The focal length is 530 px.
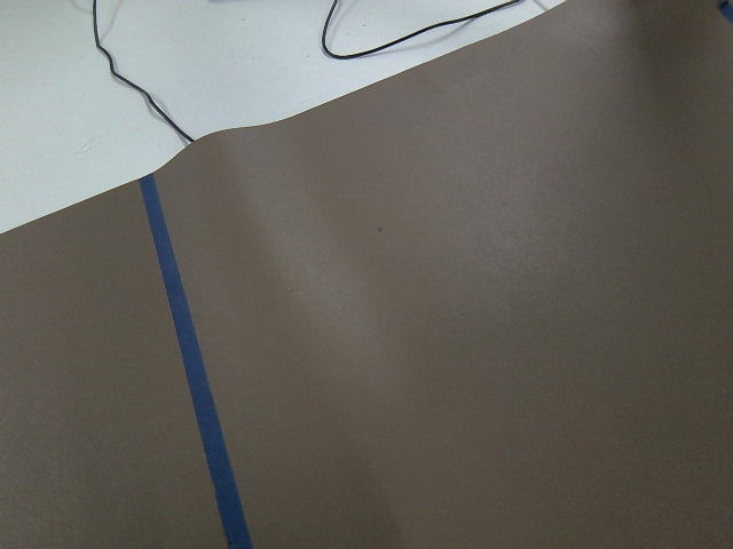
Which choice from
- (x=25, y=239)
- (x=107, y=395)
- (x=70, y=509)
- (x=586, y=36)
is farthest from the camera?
(x=586, y=36)

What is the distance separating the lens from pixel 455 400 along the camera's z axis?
0.25 m

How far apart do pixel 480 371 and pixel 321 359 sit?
7.8 centimetres

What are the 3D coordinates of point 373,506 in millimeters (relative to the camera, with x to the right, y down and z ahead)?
(3, 98, 229)

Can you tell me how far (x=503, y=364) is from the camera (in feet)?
0.83

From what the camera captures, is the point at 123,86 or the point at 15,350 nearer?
the point at 15,350

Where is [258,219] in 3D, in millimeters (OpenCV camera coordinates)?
(-66, -35, 321)

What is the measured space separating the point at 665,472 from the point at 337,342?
15.6 cm

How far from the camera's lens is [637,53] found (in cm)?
34.8

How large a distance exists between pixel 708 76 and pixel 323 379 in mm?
300

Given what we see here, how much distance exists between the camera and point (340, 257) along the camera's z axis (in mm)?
299

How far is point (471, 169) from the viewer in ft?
1.04

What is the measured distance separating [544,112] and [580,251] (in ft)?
0.34

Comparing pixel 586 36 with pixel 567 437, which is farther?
pixel 586 36

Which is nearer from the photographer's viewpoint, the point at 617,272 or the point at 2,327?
the point at 617,272

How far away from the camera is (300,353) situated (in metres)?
0.27

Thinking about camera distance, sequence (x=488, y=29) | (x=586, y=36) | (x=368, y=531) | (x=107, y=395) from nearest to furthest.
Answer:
(x=368, y=531) → (x=107, y=395) → (x=586, y=36) → (x=488, y=29)

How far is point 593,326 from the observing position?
0.26 m

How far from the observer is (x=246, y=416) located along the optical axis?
258 mm

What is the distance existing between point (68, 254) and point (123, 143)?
253 millimetres

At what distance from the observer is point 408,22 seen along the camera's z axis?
1.887 ft

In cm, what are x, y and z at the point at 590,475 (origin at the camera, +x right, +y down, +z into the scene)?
(9.4, 8.3, 22.3)

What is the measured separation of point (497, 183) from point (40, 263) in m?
0.28
